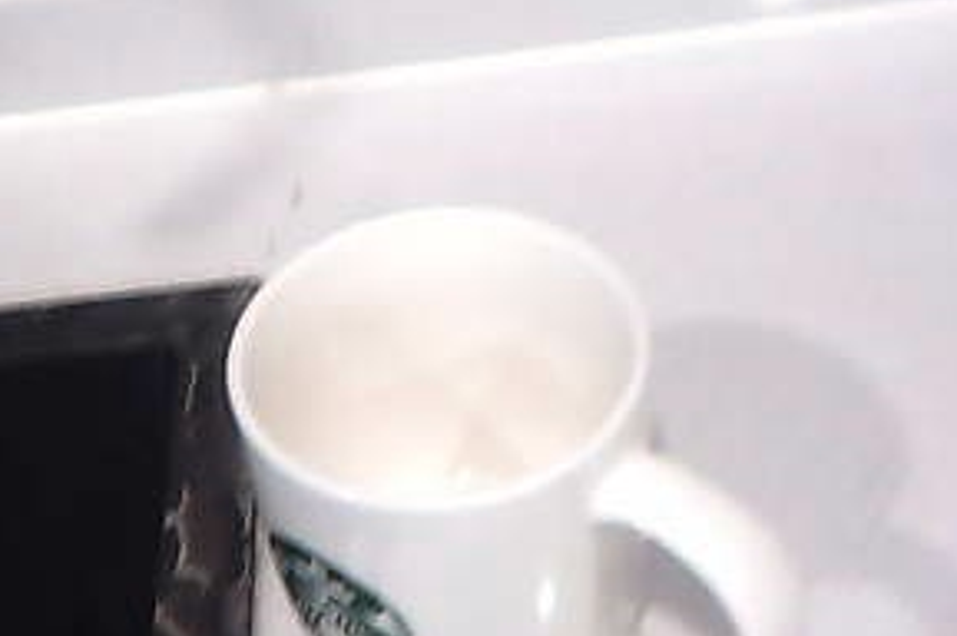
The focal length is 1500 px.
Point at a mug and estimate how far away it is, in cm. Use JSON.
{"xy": [438, 372], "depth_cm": 35.0}
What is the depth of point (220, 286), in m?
0.463
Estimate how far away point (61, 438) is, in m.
0.465
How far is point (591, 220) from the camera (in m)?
0.475
